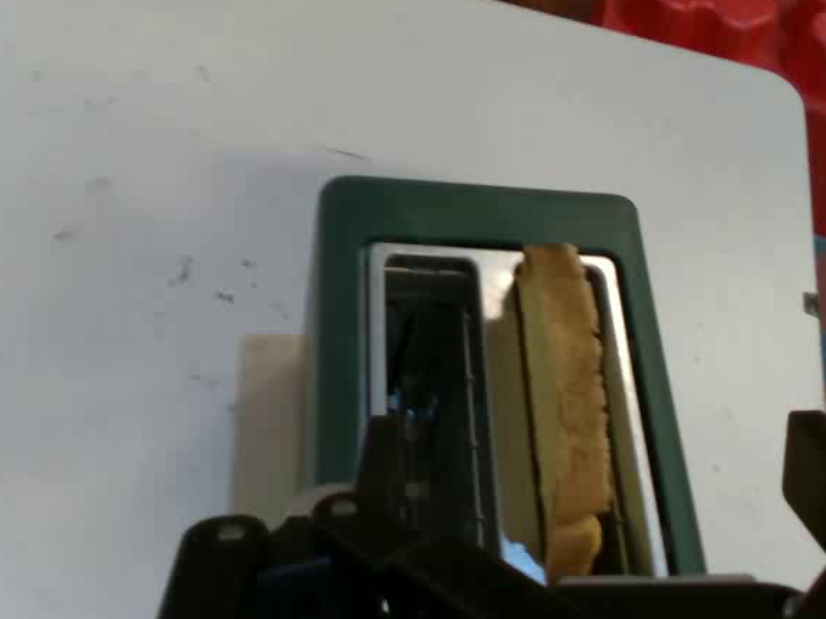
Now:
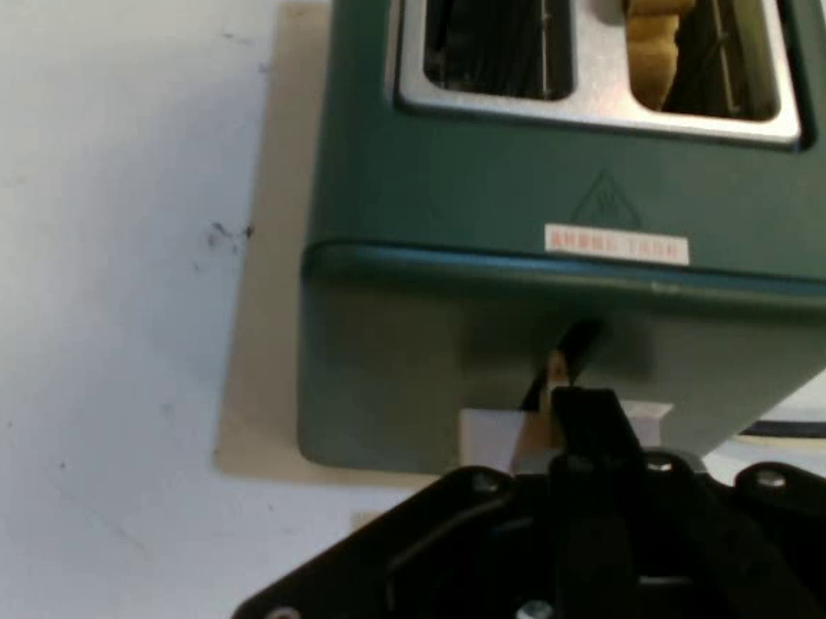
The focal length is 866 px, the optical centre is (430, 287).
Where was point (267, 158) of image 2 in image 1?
[238, 501]
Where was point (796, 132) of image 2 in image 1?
out of view
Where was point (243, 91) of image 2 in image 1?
[214, 433]
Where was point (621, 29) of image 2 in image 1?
[540, 560]
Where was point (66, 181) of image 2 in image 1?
[59, 545]
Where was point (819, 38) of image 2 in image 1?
[690, 541]
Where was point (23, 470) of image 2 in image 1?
out of view
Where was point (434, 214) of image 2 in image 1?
out of view
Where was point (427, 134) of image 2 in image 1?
out of view
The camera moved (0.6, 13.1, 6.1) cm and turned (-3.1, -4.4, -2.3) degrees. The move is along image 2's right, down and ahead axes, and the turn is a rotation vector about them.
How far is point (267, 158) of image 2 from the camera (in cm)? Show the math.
In image 1: (238, 501)
Lens distortion: small
Without the rotation = (238, 501) rotated by (3.1, 4.4, 2.3) degrees = (301, 443)
Parallax in y = 443 - 158 = 285 px
Pixels from centre = 443 - 287 = 156 px
Depth = (focal length * move down - pixels from centre * move ahead) / parallax = (866 * 13.1 - 156 * 6.1) / 285 = (11344.6 - 951.6) / 285 = 10393 / 285 = 36.5 cm
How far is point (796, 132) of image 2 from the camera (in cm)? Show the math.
In image 1: out of view, so can't triangulate
Estimated depth: about 19.8 cm
